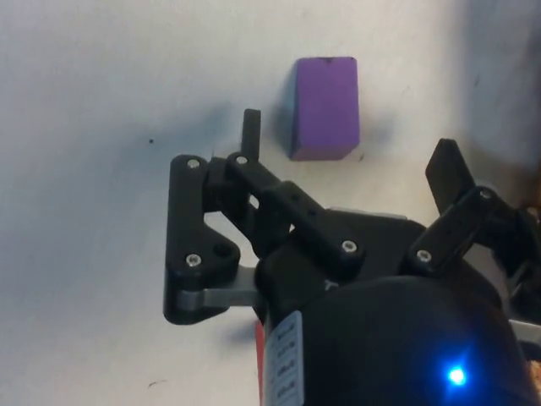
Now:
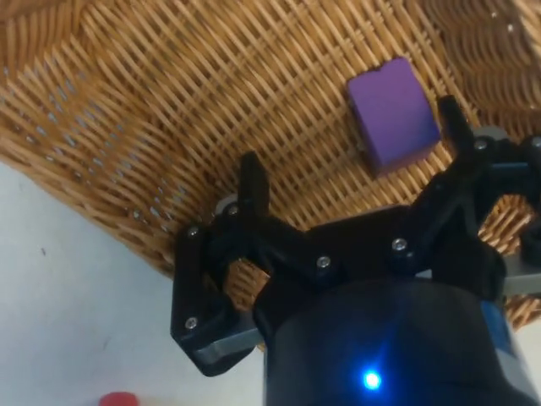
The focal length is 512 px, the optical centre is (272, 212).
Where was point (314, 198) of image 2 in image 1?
out of view
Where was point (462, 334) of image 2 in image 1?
on the gripper
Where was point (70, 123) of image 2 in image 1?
out of view
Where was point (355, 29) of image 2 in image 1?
out of view
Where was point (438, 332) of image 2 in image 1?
on the gripper
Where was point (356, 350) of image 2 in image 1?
on the gripper
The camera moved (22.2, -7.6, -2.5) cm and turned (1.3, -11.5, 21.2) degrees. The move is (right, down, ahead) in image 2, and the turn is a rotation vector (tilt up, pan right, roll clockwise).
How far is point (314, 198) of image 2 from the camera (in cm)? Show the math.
Same point in image 1: out of view, so can't triangulate
Depth by eye ≈ 28.3 cm
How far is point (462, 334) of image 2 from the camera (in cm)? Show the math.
Same point in image 1: it moves with the camera, so can't triangulate
Depth by eye ≈ 10.8 cm
